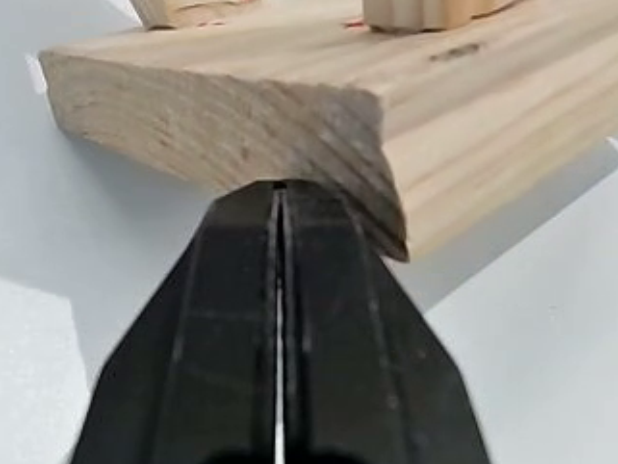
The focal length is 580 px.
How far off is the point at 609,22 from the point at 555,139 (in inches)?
1.11

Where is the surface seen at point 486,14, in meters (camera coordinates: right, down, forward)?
(0.032, -0.040, 0.105)

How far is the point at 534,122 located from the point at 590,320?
5.77 inches

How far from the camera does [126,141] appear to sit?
14.5 cm

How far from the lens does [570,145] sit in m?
0.105

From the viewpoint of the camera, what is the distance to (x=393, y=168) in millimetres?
80

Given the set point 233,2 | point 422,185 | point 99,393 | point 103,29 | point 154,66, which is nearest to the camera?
point 99,393

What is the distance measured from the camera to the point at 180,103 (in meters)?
0.117

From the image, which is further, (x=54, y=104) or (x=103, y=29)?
(x=103, y=29)

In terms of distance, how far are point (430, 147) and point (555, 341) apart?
152 mm

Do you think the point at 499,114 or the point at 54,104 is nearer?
the point at 499,114

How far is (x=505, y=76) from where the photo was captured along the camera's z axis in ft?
0.303

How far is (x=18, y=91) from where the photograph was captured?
18.3cm

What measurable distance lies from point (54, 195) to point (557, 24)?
0.141 metres

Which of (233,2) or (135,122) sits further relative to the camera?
(233,2)

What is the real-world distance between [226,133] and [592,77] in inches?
2.67

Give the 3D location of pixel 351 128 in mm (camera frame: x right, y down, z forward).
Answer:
(6, -15, 82)

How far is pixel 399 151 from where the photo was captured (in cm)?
8.0

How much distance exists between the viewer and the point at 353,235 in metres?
0.074

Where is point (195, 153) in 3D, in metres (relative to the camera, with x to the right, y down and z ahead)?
(-0.024, -0.017, 0.123)

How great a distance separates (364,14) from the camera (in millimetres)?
110

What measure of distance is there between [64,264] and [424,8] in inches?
4.69

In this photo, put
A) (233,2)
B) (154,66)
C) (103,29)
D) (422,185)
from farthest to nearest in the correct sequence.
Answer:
(103,29), (233,2), (154,66), (422,185)
